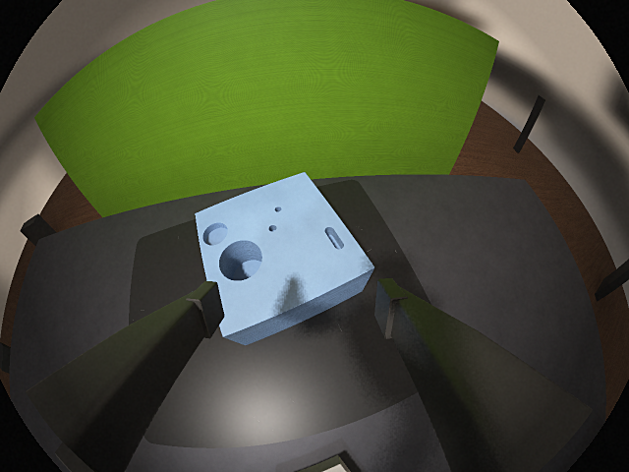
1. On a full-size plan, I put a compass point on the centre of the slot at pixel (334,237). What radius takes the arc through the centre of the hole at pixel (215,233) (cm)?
13.9 centimeters
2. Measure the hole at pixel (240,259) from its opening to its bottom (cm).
4.6 centimeters
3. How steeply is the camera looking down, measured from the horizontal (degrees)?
55 deg
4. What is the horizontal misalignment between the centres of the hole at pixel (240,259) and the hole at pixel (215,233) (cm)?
5.2 centimeters
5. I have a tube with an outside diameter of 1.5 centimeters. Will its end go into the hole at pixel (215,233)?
yes
